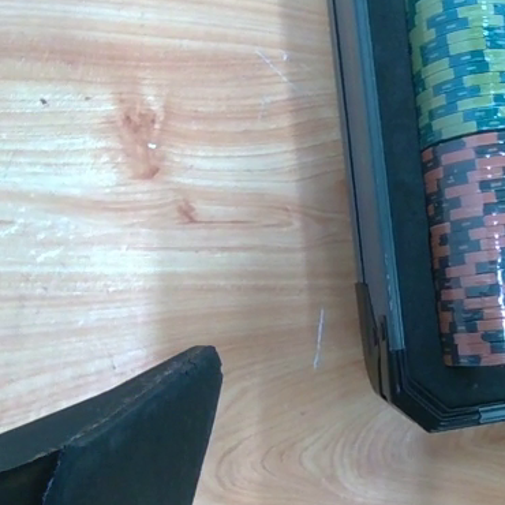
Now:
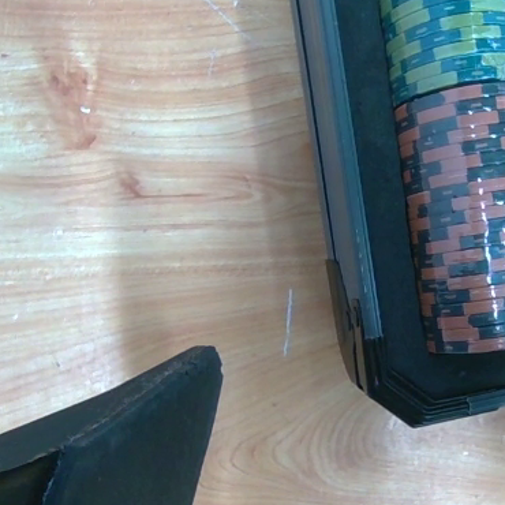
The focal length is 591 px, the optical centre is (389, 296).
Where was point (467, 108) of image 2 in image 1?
[484, 152]
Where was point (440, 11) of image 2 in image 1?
[463, 70]
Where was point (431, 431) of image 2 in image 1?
[447, 445]
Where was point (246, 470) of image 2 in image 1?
[275, 472]
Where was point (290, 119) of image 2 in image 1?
[328, 158]
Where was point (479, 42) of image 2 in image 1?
[496, 97]
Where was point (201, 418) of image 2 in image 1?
on the gripper
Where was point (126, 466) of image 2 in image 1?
on the gripper
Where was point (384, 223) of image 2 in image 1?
[409, 249]
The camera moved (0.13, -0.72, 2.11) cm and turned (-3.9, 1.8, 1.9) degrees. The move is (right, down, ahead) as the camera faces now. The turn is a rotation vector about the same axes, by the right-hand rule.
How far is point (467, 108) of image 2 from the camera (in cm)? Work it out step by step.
Match in image 1: (484, 152)
Lens distortion: small
With the camera's turn undone = (484, 152) rotated by (3.9, -1.8, -1.9) degrees = (461, 107)
Parallax in x = 461 - 467 = -6 px, too small to triangulate
Depth ≈ 14.5 cm
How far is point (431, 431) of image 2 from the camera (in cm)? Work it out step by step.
Match in image 1: (447, 445)
Lens distortion: small
With the camera's turn undone = (447, 445) rotated by (3.9, -1.8, -1.9) degrees = (432, 401)
Parallax in y = 401 - 431 = -30 px
Pixels from centre = 401 - 296 = 105 px
Depth = (focal length × move down - pixels from centre × move ahead) / parallax = (591 × (-0.72) - 105 × 2.11) / (-30) = (-425.52 - 221.55) / (-30) = -647.07 / (-30) = 21.6 cm
